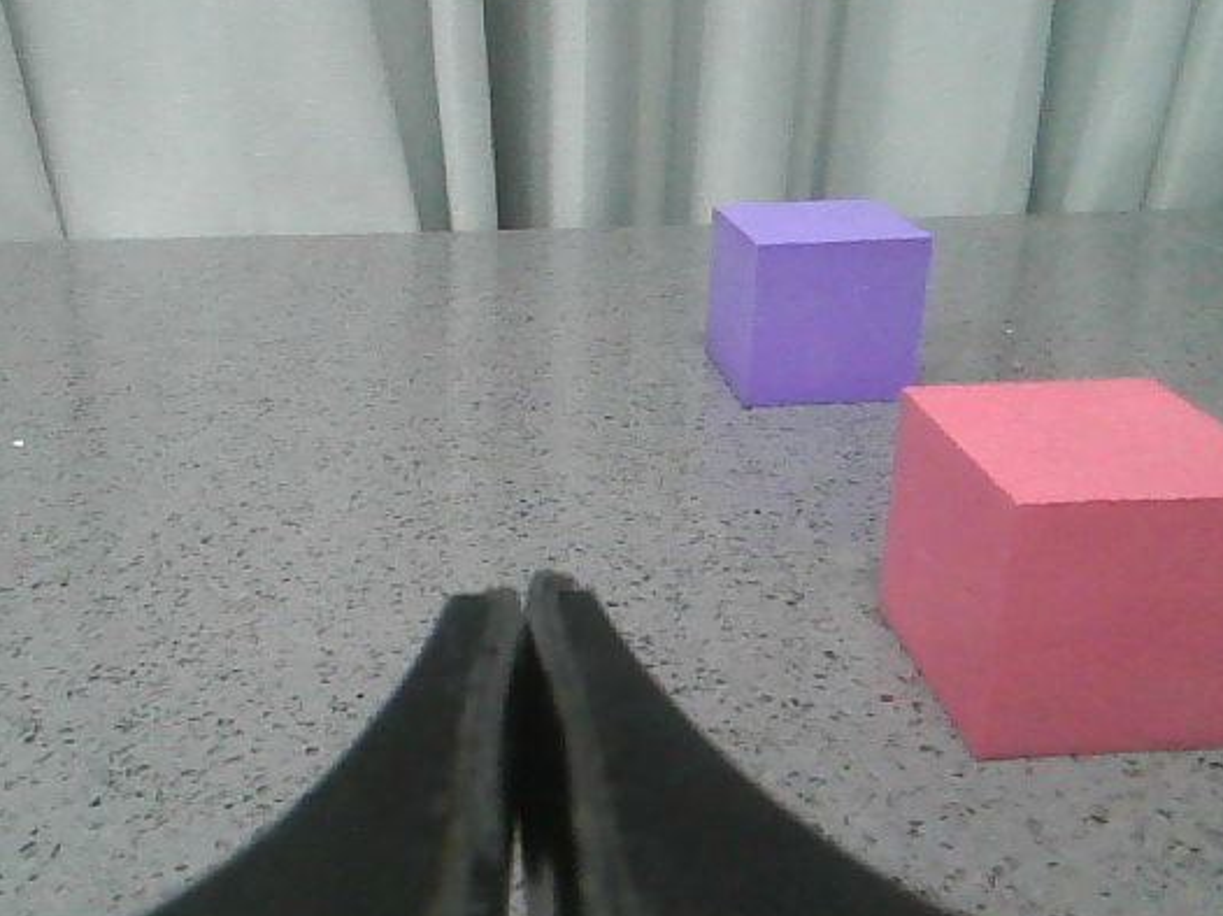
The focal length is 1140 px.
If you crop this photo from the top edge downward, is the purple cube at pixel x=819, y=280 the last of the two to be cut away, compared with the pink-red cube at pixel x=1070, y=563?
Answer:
No
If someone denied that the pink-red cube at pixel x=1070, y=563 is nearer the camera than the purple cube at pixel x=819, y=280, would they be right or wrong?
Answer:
Wrong
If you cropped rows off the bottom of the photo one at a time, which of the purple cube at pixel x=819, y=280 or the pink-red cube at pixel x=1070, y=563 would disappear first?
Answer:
The pink-red cube
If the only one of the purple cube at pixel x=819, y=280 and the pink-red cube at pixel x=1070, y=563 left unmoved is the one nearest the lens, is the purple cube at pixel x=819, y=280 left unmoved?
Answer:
No
